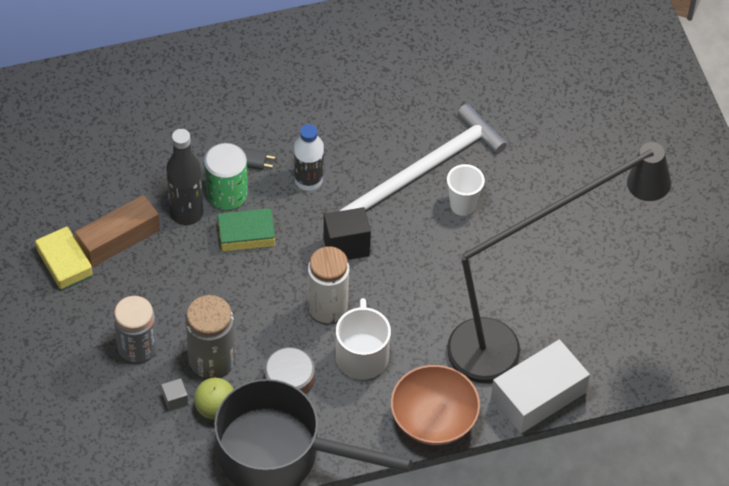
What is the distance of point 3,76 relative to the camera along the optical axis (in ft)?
14.019

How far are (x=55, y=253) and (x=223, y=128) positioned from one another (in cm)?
41.5

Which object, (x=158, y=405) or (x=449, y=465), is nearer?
(x=158, y=405)

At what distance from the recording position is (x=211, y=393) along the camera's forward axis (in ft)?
12.591

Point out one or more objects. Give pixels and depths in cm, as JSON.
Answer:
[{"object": "hammer", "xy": [435, 158], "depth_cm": 416.4}, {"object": "jar", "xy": [135, 329], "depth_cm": 384.8}]

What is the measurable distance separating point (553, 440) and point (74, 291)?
1.317m

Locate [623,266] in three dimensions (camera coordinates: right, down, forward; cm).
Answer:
(45.9, 4.3, 407.3)

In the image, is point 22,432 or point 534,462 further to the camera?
point 534,462

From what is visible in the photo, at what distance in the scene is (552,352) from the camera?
12.789 ft

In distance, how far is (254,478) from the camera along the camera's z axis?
3760mm

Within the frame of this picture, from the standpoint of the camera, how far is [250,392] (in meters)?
3.841

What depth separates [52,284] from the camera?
13.204ft

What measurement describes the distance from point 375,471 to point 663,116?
3.020 feet

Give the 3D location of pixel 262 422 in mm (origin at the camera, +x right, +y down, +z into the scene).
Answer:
(-173, 304, 3878)

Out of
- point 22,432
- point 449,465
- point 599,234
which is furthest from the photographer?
point 449,465

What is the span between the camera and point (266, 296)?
4.021 meters

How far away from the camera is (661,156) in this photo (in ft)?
12.070

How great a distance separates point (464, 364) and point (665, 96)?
714mm
